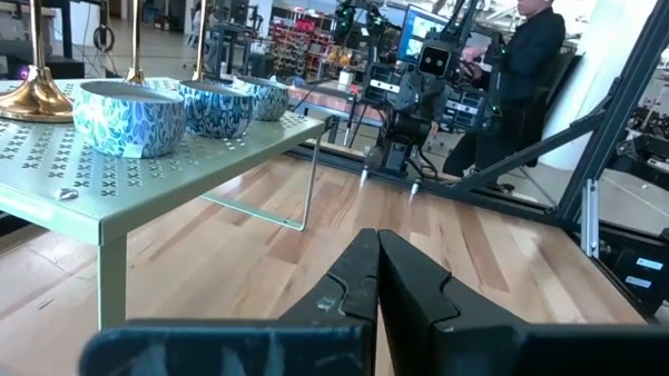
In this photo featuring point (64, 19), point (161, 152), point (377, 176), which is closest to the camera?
point (161, 152)

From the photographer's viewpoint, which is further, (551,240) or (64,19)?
(64,19)

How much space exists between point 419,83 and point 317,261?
316 millimetres

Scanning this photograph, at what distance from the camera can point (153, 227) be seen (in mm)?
429

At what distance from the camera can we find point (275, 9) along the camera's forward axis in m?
4.08

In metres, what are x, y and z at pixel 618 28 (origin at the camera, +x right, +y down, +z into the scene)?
(2.554, -1.436, 3.150)

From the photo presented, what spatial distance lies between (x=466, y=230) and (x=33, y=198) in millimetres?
582

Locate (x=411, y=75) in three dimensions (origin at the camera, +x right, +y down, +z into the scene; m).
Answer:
(0.123, -0.181, 0.575)

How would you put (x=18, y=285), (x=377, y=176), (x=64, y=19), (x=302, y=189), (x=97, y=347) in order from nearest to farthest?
(x=97, y=347), (x=18, y=285), (x=302, y=189), (x=377, y=176), (x=64, y=19)

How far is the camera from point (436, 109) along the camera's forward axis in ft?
1.81

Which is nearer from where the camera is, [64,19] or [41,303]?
[41,303]

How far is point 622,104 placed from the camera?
2.058 ft

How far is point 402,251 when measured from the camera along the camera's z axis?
0.288ft

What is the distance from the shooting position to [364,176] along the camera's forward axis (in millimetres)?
753

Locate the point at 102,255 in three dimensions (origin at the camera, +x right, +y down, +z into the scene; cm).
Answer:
(-11.4, 3.3, 17.9)

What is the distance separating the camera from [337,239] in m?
0.49

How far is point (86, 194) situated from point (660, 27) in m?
0.82

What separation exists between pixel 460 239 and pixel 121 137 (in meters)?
0.50

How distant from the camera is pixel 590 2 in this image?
3.31 m

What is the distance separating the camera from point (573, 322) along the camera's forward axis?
426 mm

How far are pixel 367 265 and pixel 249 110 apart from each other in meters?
0.26

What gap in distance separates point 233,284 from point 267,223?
142mm

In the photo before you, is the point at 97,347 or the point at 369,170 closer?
the point at 97,347
